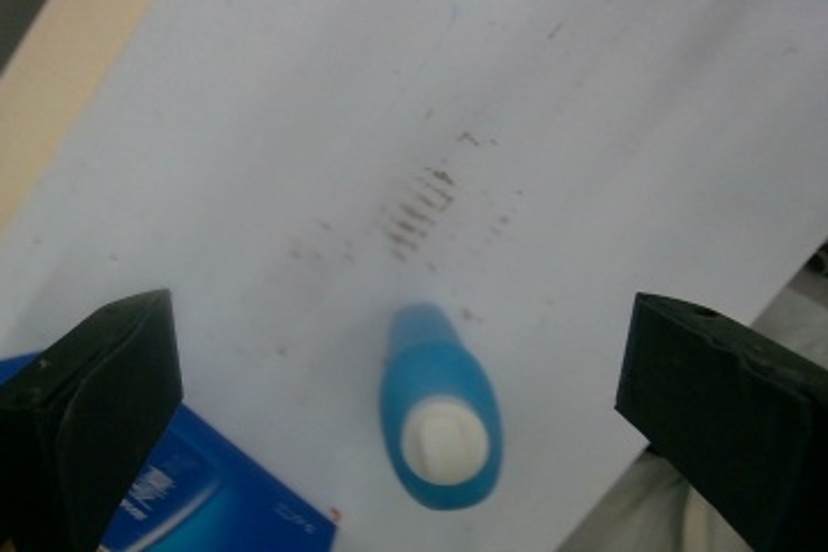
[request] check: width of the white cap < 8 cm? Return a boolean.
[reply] True
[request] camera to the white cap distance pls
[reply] 19.6 cm.
